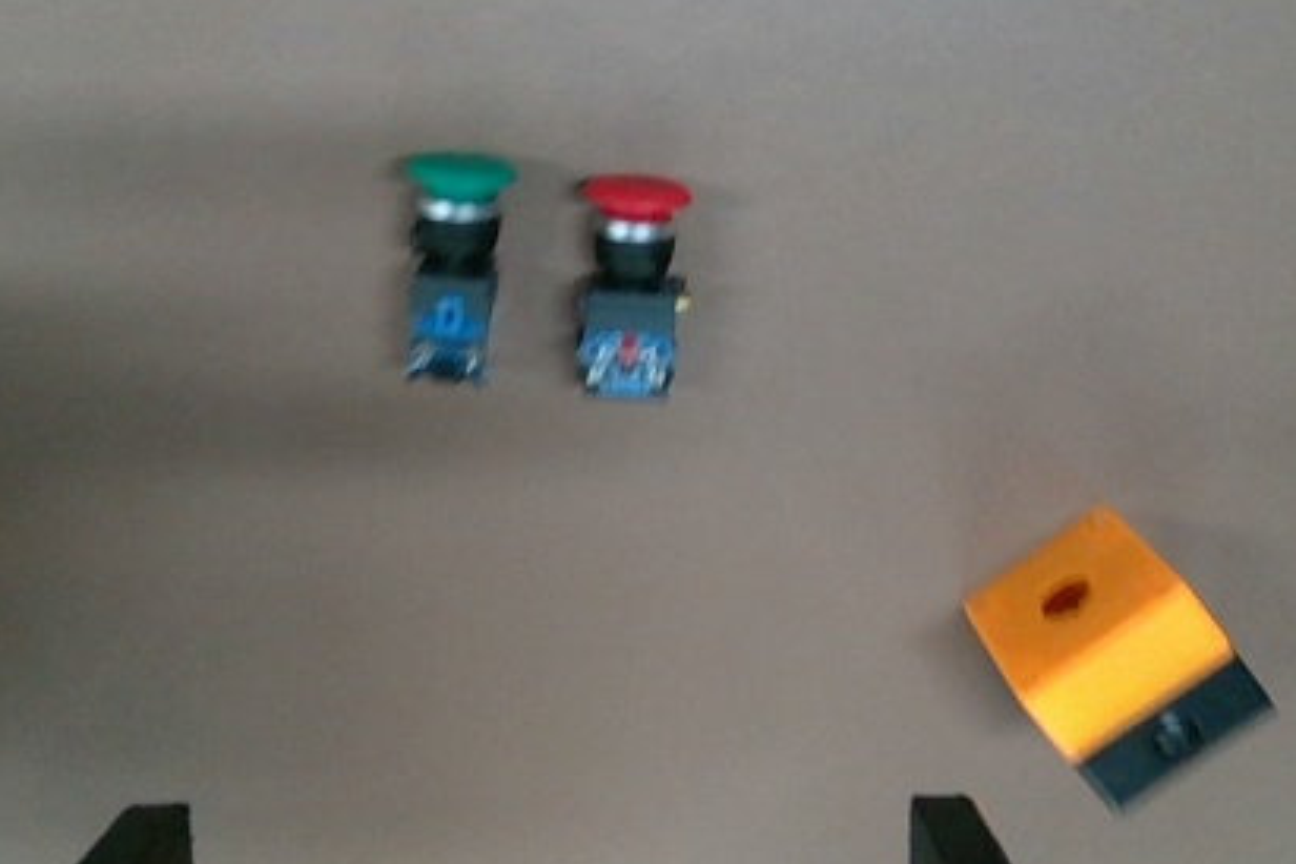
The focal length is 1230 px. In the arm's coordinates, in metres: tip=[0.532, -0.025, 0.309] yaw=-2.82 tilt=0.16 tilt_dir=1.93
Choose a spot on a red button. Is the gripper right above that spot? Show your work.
Red button: pixel (632, 285)
Going straight down, the gripper lands at: (587, 324)
Gap right in the image ≈ 0.016 m
Gap up in the image ≈ 0.013 m
Image right, in the arm's axes = (cos(yaw), sin(yaw)) = (cos(-2.82), sin(-2.82)) = (-0.949, -0.316)
Image up, in the arm's axes = (-sin(yaw), cos(yaw)) = (0.316, -0.949)
Move = gap right × image right + gap up × image up = 0.016 × (-0.949, -0.316) + 0.013 × (0.316, -0.949) = (-0.011, -0.017) m
Target = tip + move = (0.532, -0.025) + (-0.011, -0.017) = (0.521, -0.042) m
Length of the move = √((-0.011)² + (-0.017)²) = 0.02025 m
Lined up (within 0.02 m)? 0.02025 ≥ 0.02, so no
